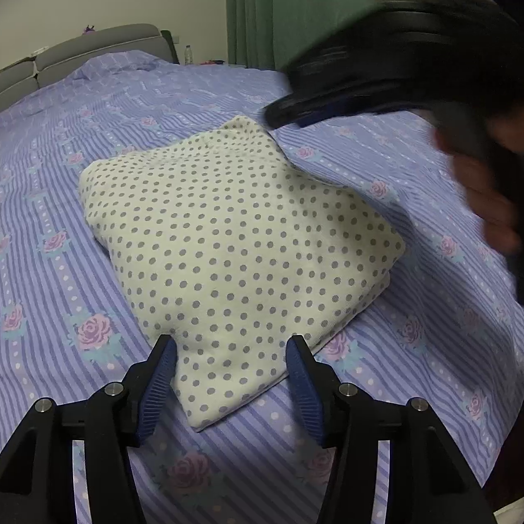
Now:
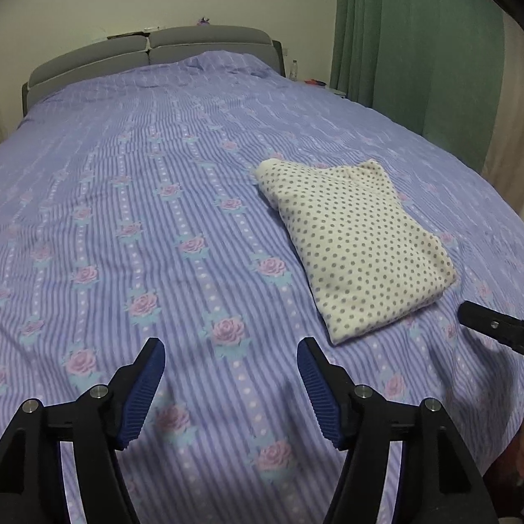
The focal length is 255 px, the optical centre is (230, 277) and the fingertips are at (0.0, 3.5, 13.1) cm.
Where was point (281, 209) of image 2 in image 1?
[97, 237]
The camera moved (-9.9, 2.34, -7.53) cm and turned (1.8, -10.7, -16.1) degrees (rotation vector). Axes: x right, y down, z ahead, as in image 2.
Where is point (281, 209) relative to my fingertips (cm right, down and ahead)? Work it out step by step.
In image 1: (97, 237)
Lens distortion: too large to triangulate
Depth by eye ≈ 23.6 cm
Right of the camera ≈ 5.0 cm
Down from the camera ≈ -6.6 cm
Offset = (right, down, depth) - fingertips = (5.0, -6.6, 23.6) - (0.0, 3.5, 13.1) = (5.0, -10.1, 10.5) cm
Would closing now pinch that exact spot? no
